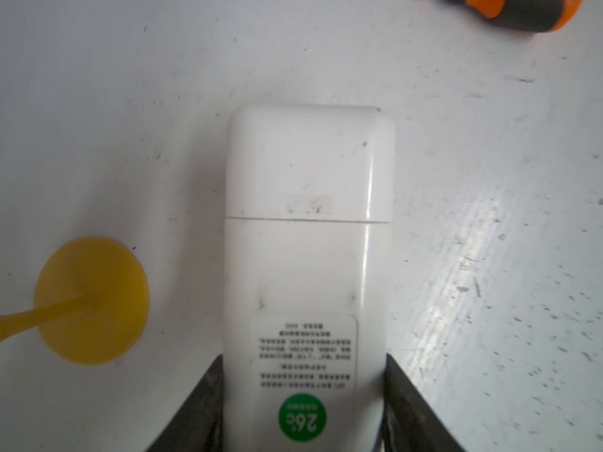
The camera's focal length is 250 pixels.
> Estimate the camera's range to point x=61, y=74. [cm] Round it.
17 centimeters
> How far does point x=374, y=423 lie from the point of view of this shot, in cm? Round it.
8 centimeters
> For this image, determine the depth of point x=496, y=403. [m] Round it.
0.15 meters
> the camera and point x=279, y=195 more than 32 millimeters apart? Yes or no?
Yes
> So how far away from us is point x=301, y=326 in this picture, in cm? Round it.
8 centimeters
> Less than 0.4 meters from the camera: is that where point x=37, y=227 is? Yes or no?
Yes
